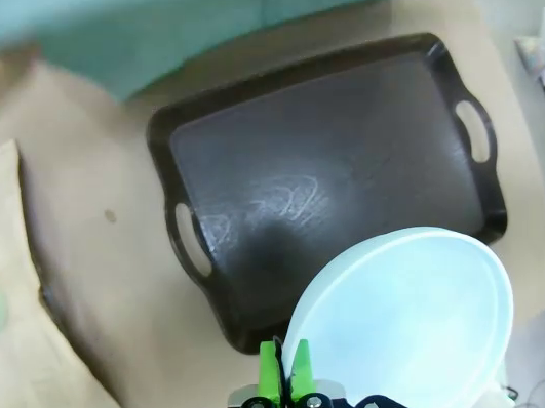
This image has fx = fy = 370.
Prompt: I want the one farther from the camera, the surface at (302, 363) or the tray at pixel (327, 169).
(1) the surface at (302, 363) (2) the tray at pixel (327, 169)
Response: (2)

Prompt: Estimate how far from the lens the surface at (166, 185) is.
(1) 224 mm (2) 406 mm (3) 1328 mm (4) 734 mm
Response: (2)

Prompt: the depth at the surface at (87, 375)?
(1) 360 mm (2) 642 mm
Response: (1)

Prompt: Camera distance of the surface at (252, 358)?
(1) 421 mm (2) 193 mm
Response: (1)

